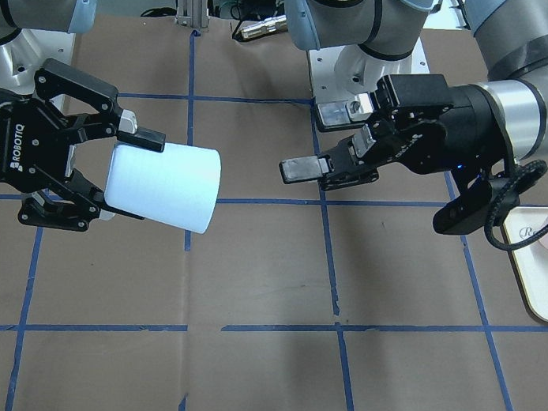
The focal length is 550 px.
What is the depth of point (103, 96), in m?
0.42
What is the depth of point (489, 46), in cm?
53.8
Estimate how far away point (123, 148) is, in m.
0.43
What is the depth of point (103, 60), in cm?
113.7
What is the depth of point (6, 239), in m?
0.91
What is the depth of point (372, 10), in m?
0.93
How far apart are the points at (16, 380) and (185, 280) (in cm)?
28.9
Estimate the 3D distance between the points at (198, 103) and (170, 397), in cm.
58.1
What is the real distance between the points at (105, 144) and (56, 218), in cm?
8.2
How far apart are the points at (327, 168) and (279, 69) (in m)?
0.69
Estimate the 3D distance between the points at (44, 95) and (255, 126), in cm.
67.7
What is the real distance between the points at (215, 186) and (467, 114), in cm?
22.0
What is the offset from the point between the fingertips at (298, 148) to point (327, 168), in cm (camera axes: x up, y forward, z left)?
-1.0, 5.3, -3.3
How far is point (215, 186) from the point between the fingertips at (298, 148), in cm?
7.9
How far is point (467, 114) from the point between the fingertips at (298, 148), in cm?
14.4
